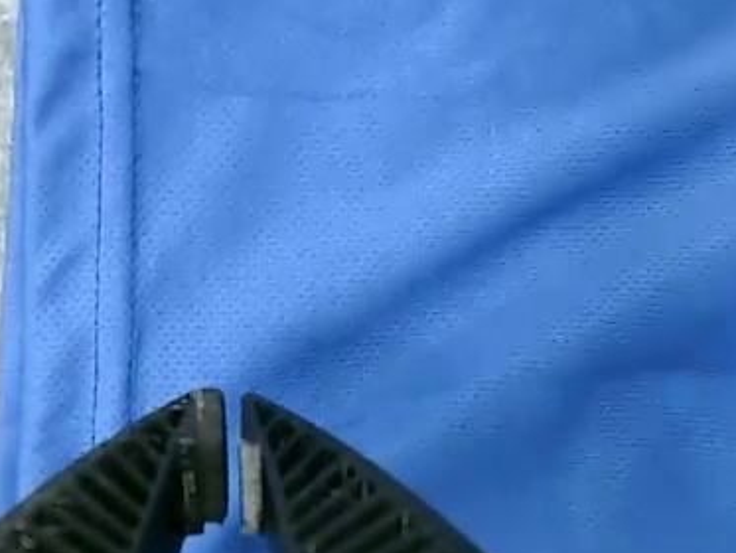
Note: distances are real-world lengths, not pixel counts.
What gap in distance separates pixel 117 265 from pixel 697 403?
0.106m

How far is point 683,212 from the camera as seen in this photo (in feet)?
0.565

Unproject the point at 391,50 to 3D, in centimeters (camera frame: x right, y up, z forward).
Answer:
(0.4, 4.1, 16.4)

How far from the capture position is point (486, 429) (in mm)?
159

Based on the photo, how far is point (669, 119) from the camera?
6.77 inches

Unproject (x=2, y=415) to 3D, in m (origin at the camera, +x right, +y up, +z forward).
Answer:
(-0.062, -0.024, 0.148)

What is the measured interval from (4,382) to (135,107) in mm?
53

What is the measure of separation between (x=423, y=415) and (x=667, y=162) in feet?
0.214

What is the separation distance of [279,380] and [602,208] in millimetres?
67

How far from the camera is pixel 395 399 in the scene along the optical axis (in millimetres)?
159

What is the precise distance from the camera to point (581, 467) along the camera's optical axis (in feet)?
0.536

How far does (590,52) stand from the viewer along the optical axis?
17.1cm

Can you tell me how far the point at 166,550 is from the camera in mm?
109

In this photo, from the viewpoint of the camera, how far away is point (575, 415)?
0.164 m

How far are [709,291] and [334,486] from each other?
0.094 m

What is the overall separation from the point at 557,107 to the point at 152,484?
103 mm

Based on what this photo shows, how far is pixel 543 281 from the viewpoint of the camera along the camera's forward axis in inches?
6.57

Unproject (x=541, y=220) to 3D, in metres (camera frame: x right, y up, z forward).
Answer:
(0.031, 0.010, 0.167)
